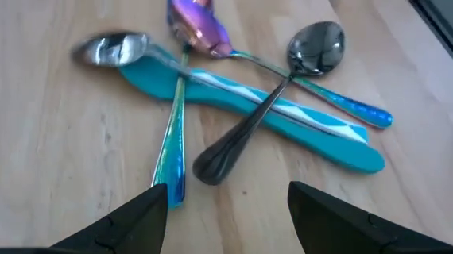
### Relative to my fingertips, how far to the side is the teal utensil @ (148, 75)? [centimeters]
Left by 4.5 centimetres

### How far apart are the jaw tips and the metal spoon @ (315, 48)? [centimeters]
13.4 centimetres

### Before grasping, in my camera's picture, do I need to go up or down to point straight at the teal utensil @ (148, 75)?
Up

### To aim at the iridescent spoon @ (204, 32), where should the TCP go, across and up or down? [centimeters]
Left by 0.9 centimetres and up by 6.7 centimetres

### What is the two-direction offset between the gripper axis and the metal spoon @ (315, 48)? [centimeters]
Right by 7.0 centimetres and up by 5.8 centimetres

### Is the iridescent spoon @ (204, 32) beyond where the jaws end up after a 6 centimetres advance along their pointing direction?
Yes

